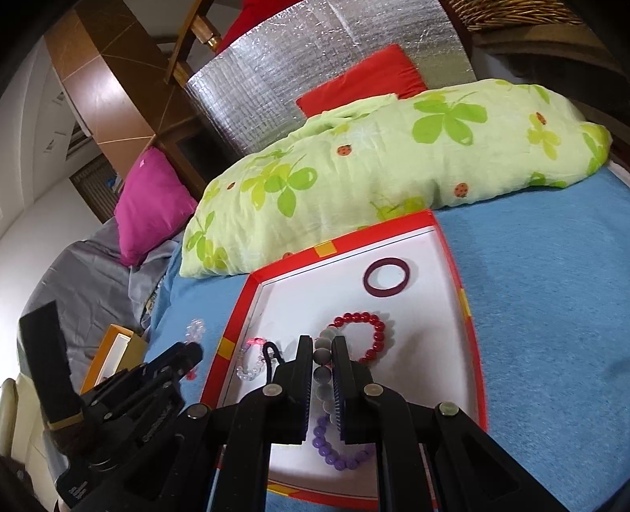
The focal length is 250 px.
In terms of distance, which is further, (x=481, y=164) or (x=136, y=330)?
(x=136, y=330)

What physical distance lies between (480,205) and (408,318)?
17.7 cm

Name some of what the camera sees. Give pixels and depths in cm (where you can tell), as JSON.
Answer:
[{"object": "pink-clear bracelet", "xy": [251, 361]}, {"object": "white bead bracelet", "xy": [323, 358]}, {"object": "box", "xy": [394, 225], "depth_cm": 26.6}]

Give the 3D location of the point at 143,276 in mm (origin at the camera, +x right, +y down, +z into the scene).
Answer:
(-537, 52, 631)

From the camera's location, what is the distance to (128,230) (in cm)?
68.5

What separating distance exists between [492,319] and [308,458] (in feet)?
0.614

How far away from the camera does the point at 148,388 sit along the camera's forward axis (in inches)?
4.69

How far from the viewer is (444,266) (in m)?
0.212

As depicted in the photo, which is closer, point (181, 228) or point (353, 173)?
point (353, 173)

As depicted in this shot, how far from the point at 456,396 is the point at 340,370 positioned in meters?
0.111

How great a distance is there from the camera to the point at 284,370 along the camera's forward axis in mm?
93

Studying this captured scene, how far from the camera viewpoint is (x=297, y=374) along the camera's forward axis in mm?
86

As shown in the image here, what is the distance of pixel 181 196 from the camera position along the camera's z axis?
0.711 metres

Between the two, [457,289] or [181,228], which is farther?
[181,228]

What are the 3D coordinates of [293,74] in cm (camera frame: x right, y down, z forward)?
(-7.9, -64.7, 69.4)

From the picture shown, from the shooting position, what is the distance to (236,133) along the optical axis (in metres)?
0.887

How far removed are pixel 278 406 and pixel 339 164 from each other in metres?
0.270

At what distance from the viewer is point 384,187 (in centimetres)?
26.5
